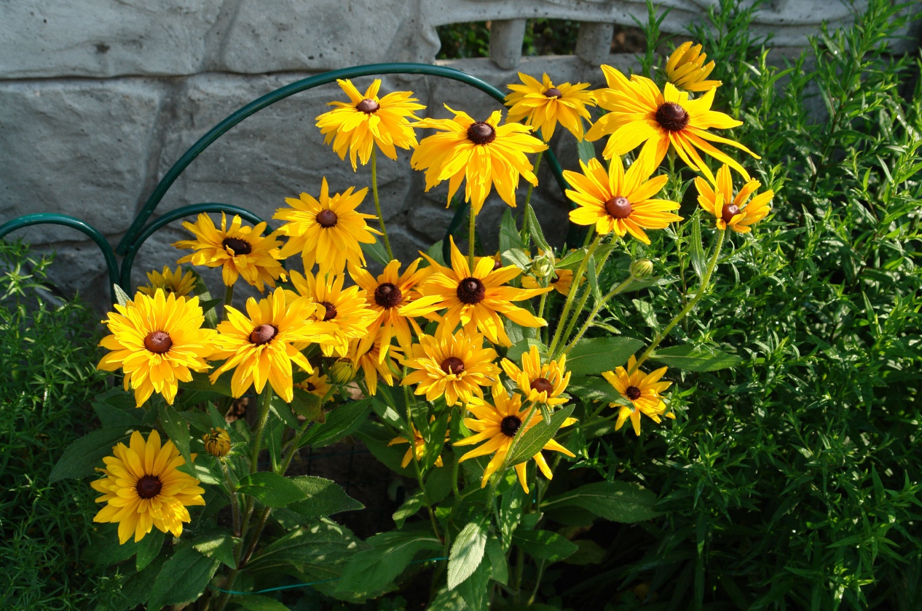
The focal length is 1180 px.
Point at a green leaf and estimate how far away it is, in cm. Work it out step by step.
Position in the image: (611, 501)
Edges: (541, 503), (656, 504)
Size in the image = √((656 - 541)² + (504 - 503)²) = 115 px
Real size ≈ 11.3 cm
Depth = focal length × real size / size in the image = 1180 × 11.3 / 115 = 115.9 cm
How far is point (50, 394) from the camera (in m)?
1.10
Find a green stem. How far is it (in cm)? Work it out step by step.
Position in the image: (687, 306)
Edges: (631, 373), (726, 231)
Size in the image = √((726 - 631)² + (373 - 231)²) = 171 px
Real size ≈ 13.9 cm
Depth = focal length × real size / size in the image = 1180 × 13.9 / 171 = 95.9 cm
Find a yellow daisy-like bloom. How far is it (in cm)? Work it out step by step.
Position in the image: (661, 123)
Edges: (597, 101), (759, 158)
Size in the image = √((759 - 597)² + (158 - 101)²) = 172 px
Real size ≈ 13.1 cm
Depth = focal length × real size / size in the image = 1180 × 13.1 / 172 = 89.9 cm
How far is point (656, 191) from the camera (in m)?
0.88
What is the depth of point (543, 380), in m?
0.92
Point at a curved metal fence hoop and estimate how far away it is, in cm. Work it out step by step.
Position in the image: (299, 89)
Edges: (115, 247), (491, 85)
Size in the image = √((491 - 115)² + (247 - 85)²) = 409 px
Real size ≈ 39.6 cm
Depth = focal length × real size / size in the image = 1180 × 39.6 / 409 = 114.2 cm
